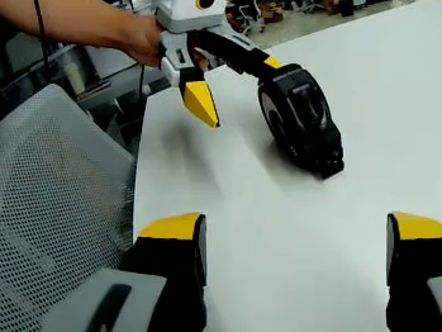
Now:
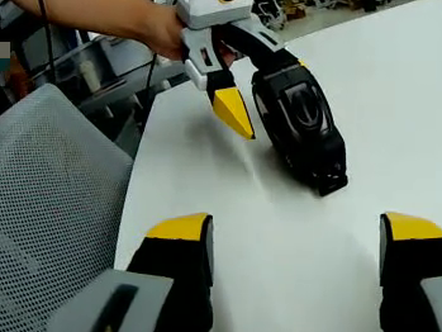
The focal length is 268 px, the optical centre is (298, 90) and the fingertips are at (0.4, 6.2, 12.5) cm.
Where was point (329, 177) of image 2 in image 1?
[328, 163]
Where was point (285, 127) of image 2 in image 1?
[293, 122]
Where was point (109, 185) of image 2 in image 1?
[114, 183]
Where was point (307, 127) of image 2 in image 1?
[312, 121]
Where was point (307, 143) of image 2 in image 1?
[310, 135]
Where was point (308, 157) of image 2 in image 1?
[311, 147]
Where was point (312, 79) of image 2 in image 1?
[313, 80]
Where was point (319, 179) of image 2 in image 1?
[321, 165]
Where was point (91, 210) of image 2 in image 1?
[98, 207]
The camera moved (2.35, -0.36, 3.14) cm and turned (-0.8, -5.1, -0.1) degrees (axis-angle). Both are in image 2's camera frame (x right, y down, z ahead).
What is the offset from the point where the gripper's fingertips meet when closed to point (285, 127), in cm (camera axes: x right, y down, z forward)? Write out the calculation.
Match in image 1: (293, 122)
Lens distortion: small
With the camera's turn undone = (293, 122) rotated by (0.8, 5.1, 0.1) degrees = (317, 118)
Parallax in x = 317 - 285 = 32 px
Pixels from centre = 317 - 298 = 19 px
Depth = (focal length * move right - pixels from centre * move ahead) / parallax = (268 * 2.35 - 19 * 3.14) / 32 = (629.8 - 59.66) / 32 = 570.14 / 32 = 17.8 cm
Right of the camera = (x - centre x) * depth / focal length = (285 - 298) * 17.8 / 268 = -0.9 cm
Down from the camera = (y - centre y) * depth / focal length = (127 - 90) * 17.8 / 268 = 2.5 cm
Offset = (right, down, depth) - fingertips = (-0.9, 2.5, 17.8) - (0.4, 6.2, 12.5) = (-1.3, -3.7, 5.3) cm
Would the fingertips close on that exact spot? no
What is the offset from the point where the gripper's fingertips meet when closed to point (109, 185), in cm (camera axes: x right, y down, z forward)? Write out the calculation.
Match in image 1: (114, 183)
Lens distortion: too large to triangulate
Estimated depth: about 24.3 cm
Right of the camera: about -22.2 cm
Down from the camera: about 11.2 cm
Offset = (right, down, depth) - fingertips = (-22.2, 11.2, 24.3) - (0.4, 6.2, 12.5) = (-22.6, 5.0, 11.8) cm
Would the fingertips close on that exact spot? no
